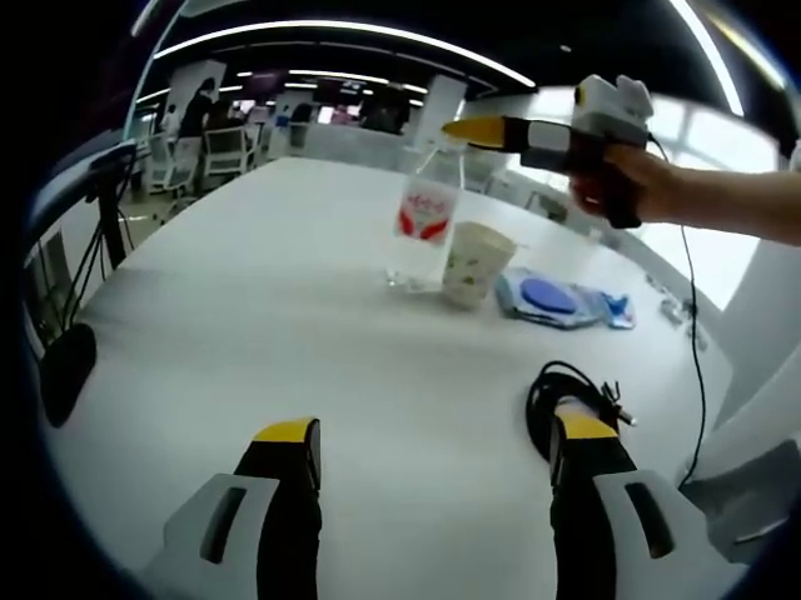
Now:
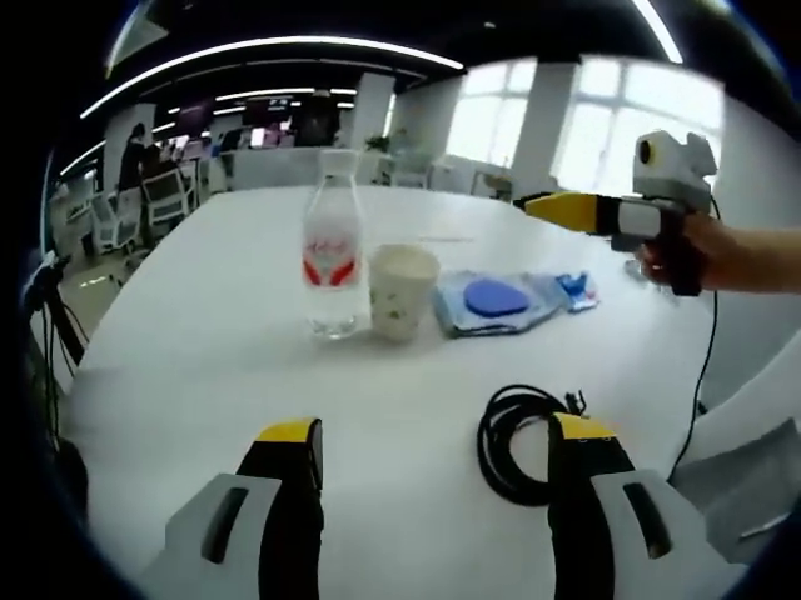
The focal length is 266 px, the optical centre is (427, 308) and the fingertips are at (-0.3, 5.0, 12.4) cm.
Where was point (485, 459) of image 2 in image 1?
[533, 420]
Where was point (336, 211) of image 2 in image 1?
[442, 175]
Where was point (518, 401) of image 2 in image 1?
[564, 380]
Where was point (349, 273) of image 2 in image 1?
[439, 232]
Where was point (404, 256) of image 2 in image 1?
[490, 233]
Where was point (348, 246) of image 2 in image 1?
[446, 209]
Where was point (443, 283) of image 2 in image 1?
[506, 272]
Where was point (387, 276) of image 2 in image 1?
[475, 243]
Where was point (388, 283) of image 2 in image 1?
[473, 249]
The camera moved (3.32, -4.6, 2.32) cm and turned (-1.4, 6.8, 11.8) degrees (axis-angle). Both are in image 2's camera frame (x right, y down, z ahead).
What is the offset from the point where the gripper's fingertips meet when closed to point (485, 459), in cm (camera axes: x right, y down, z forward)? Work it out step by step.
In image 1: (533, 420)
Lens distortion: too large to triangulate
Depth ≈ 17.2 cm
Right of the camera ≈ 4.4 cm
Down from the camera ≈ 11.2 cm
From the fingertips = (right, down, depth) - fingertips = (4.4, 11.2, 17.2) - (-0.3, 5.0, 12.4) = (4.7, 6.2, 4.8) cm
Is that point where the fingertips would close? no
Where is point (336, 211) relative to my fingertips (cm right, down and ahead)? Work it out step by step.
In image 1: (442, 175)
Lens distortion: too large to triangulate
Depth ≈ 18.9 cm
Right of the camera ≈ -7.1 cm
Down from the camera ≈ -7.5 cm
From the fingertips = (right, down, depth) - fingertips = (-7.1, -7.5, 18.9) - (-0.3, 5.0, 12.4) = (-6.8, -12.5, 6.5) cm
Is that point where the fingertips would close? no
